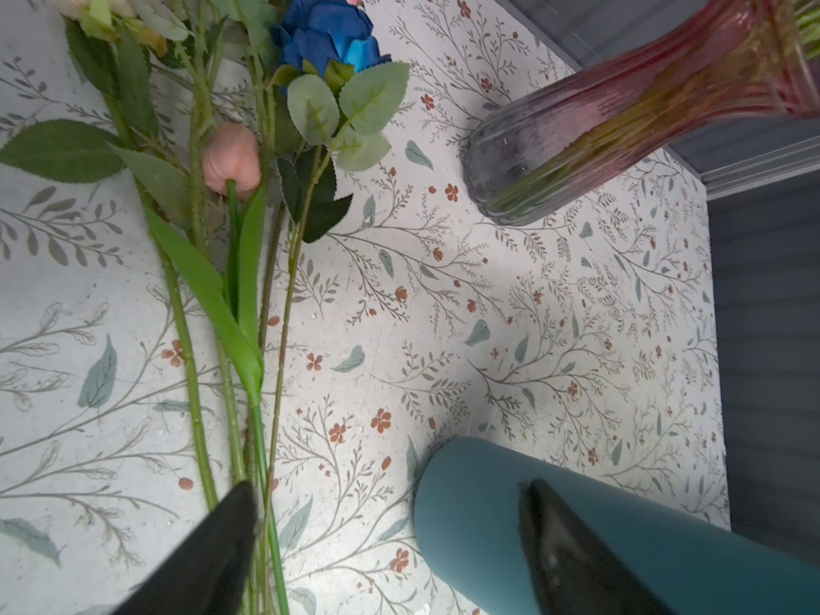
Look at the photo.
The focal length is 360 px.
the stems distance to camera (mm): 206
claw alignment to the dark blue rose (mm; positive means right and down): (-36, -122)
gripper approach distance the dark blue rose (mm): 188
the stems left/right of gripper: left
